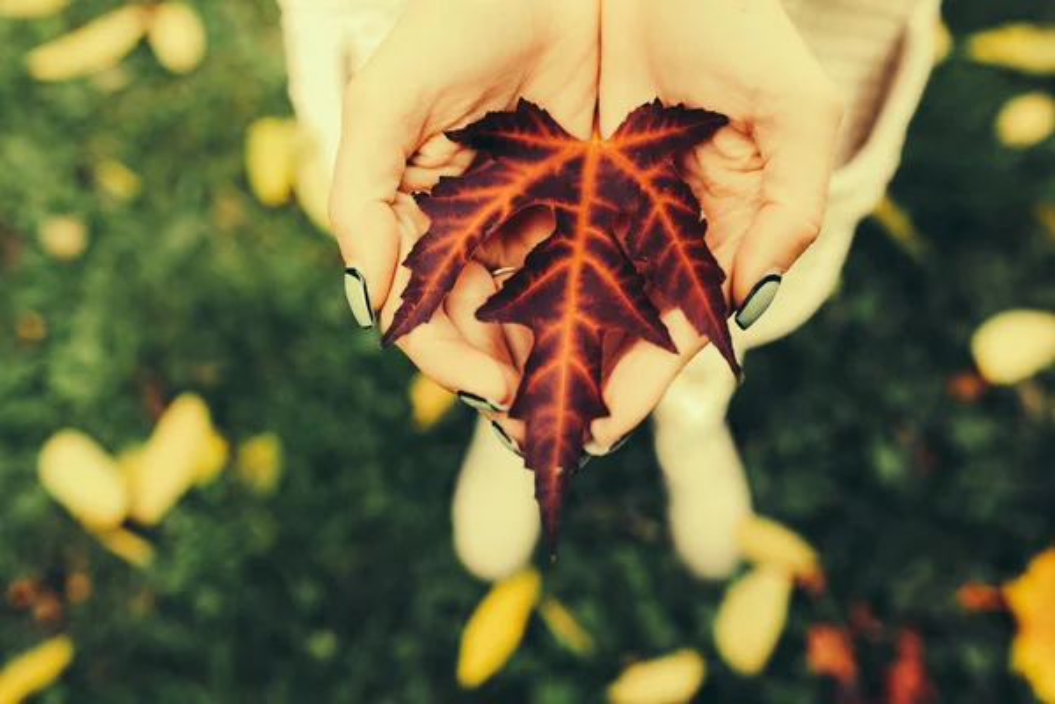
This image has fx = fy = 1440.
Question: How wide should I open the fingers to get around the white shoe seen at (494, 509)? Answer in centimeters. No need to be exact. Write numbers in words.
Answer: Eight centimetres

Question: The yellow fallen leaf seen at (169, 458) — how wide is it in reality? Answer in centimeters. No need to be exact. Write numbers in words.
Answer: Six centimetres

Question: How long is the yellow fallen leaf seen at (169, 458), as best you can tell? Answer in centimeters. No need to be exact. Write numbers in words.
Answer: Fourteen centimetres

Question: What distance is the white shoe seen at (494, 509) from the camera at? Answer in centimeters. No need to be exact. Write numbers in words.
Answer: One hundred thirty-eight centimetres

